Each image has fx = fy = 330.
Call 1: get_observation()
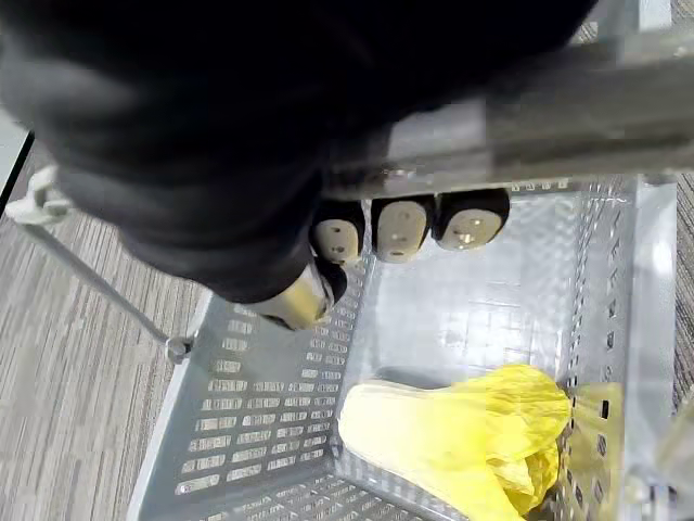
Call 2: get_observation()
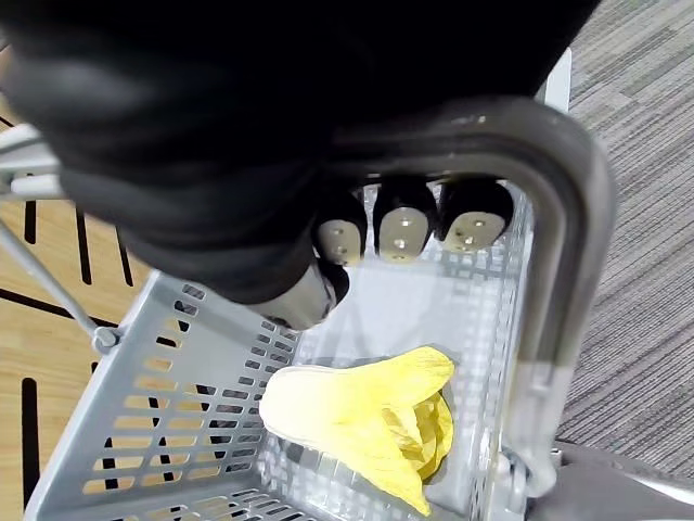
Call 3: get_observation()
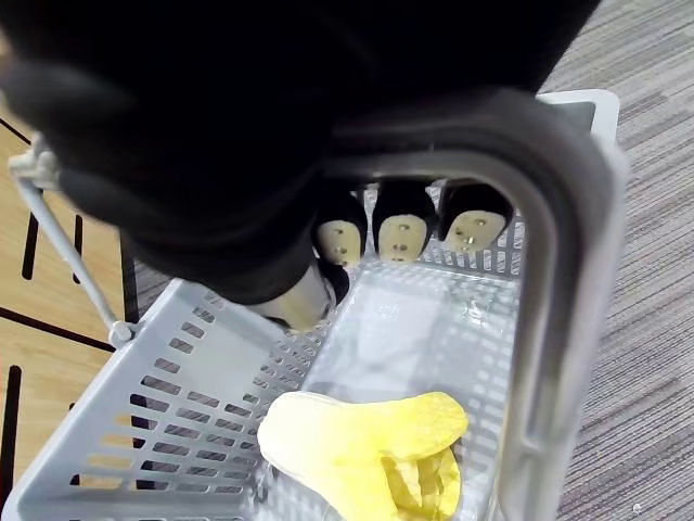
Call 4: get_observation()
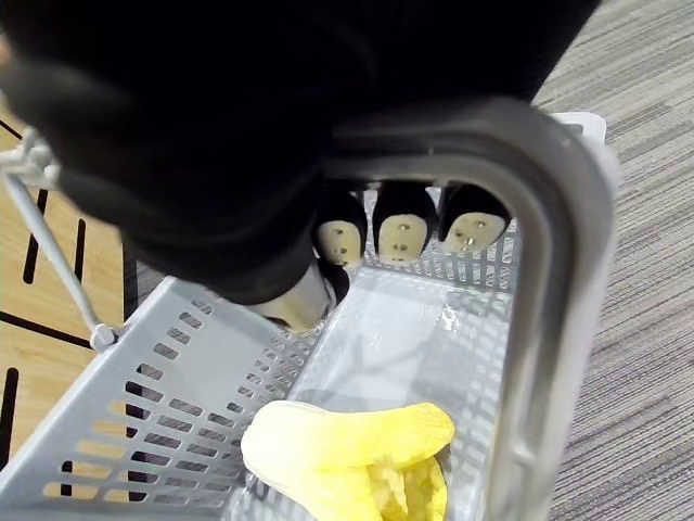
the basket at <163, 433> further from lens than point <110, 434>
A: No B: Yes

B

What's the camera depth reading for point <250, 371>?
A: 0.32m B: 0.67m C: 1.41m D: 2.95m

A

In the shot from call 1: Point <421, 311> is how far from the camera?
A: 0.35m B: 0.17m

A

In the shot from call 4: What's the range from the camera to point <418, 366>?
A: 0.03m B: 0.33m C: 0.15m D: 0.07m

B

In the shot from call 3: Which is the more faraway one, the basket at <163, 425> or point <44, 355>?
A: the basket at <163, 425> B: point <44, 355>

B

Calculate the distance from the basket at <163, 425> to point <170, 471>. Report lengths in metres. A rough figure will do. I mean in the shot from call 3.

0.04m.

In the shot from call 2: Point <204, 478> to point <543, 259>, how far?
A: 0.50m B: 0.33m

B

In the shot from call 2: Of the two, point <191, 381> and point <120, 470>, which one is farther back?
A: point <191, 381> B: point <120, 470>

A

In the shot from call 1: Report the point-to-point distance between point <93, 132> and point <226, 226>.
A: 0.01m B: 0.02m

B

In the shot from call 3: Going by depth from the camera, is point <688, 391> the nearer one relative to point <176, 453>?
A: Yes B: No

B

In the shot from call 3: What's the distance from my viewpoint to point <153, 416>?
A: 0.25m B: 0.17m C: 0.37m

A

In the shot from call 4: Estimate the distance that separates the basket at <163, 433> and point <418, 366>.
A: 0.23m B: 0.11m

A

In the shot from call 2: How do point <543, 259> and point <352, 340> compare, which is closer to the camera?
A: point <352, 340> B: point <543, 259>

B

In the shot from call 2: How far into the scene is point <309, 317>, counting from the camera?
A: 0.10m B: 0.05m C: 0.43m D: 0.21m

A

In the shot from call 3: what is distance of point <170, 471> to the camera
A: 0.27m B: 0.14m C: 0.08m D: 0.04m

A

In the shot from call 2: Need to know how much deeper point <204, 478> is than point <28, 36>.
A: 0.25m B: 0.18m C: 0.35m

A

